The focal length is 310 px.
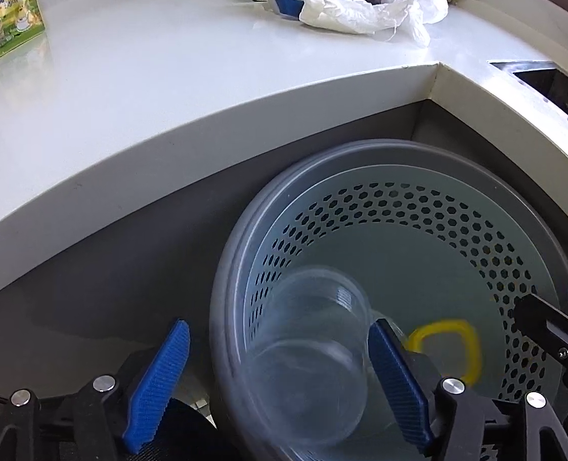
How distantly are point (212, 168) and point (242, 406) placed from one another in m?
0.117

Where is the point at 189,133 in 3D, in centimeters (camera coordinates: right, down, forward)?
(-4.3, -4.5, 13.2)

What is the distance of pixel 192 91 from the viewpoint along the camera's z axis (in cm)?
14.5

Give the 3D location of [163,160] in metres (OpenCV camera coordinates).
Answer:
(-0.056, -0.033, 0.134)

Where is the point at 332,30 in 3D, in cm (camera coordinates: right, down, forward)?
(4.1, -16.7, 21.7)

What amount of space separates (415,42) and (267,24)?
0.436 feet

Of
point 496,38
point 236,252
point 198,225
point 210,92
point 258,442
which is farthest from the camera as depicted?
point 496,38

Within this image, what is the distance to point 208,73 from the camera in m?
0.158

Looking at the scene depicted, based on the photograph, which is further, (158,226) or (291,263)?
(291,263)

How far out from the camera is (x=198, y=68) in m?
0.163

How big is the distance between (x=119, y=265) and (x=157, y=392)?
0.108 meters

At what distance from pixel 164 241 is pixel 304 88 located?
118 millimetres

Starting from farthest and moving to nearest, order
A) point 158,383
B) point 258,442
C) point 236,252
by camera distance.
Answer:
point 236,252, point 258,442, point 158,383

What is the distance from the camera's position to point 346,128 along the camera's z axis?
8.31 inches

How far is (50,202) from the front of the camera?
10.6cm

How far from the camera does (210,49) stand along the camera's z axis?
18.3 centimetres

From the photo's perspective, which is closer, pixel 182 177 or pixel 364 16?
pixel 182 177

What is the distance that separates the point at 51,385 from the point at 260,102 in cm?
26.5

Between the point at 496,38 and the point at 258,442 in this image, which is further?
the point at 496,38

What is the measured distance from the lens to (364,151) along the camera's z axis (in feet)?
0.715

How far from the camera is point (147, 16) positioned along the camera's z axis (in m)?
0.273

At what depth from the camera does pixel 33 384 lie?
163 millimetres

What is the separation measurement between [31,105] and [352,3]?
26.8cm
